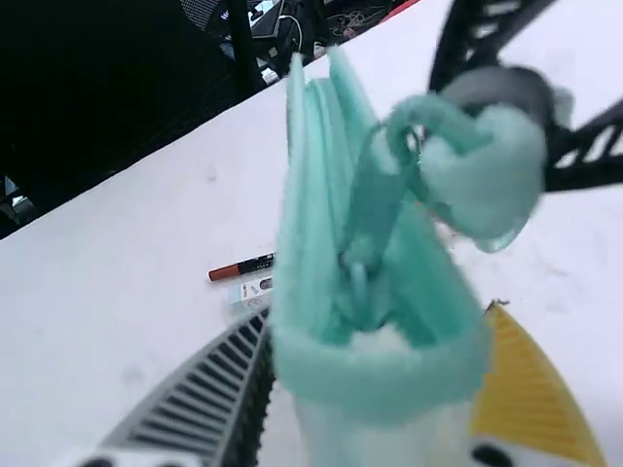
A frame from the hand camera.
- Camera-to-surface at column 83, row 314 range?
- 15.2 in
- How far into the scene is the surface at column 144, row 330, counting from the camera?
- 14.0 in
- Can you estimate how far the surface at column 265, row 177 is from the surface at column 83, row 314?
- 8.2 in
- From the camera, how far is the surface at column 620, row 433?
- 8.9 in
